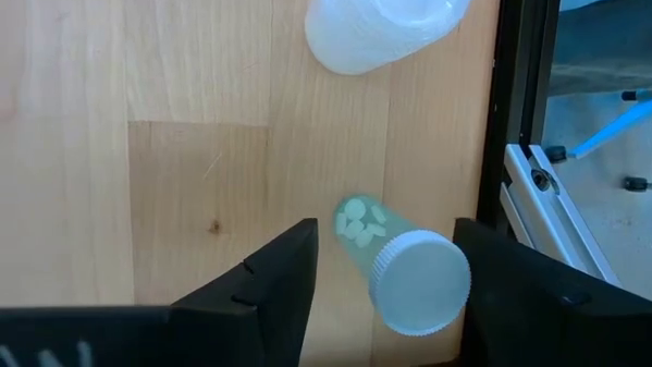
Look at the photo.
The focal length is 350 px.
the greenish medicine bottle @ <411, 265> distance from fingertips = 2.3 cm.
